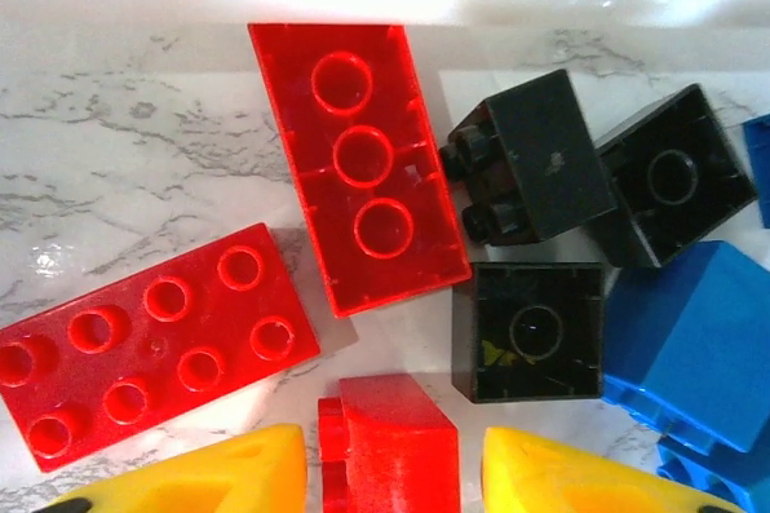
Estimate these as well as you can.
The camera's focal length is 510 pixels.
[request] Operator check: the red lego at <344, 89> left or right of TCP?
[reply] left
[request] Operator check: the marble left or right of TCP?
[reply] left
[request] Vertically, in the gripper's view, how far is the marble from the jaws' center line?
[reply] 43 millimeters up
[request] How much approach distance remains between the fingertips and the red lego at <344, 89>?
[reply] about 48 millimeters
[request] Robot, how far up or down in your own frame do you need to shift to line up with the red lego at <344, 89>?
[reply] 57 millimeters up
